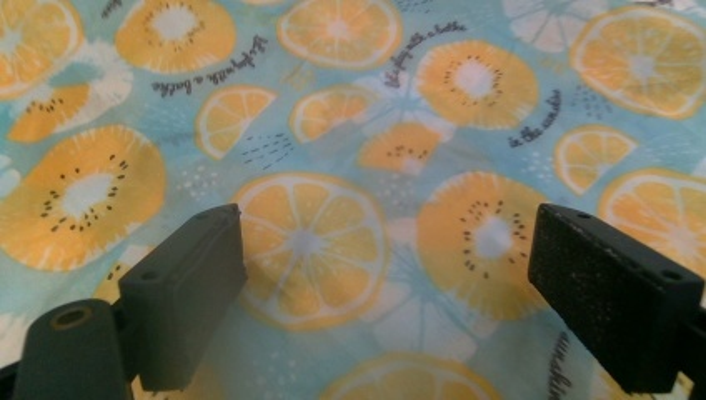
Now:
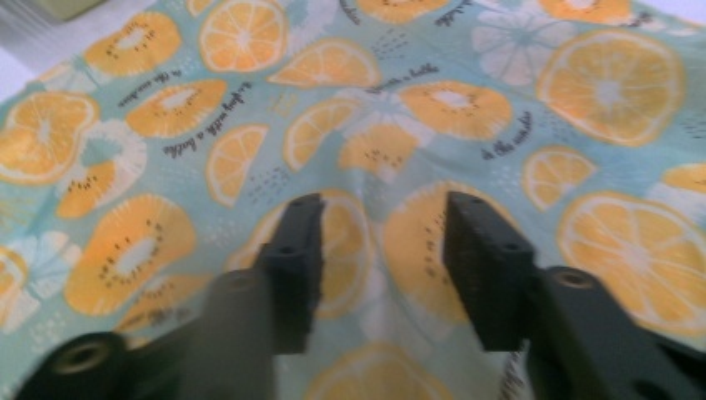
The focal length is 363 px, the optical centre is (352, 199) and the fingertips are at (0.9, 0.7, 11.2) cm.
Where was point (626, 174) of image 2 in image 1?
[671, 147]
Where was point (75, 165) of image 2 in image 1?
[42, 85]
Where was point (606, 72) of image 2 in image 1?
[640, 47]
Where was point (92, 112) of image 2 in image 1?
[74, 27]
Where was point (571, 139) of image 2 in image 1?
[607, 115]
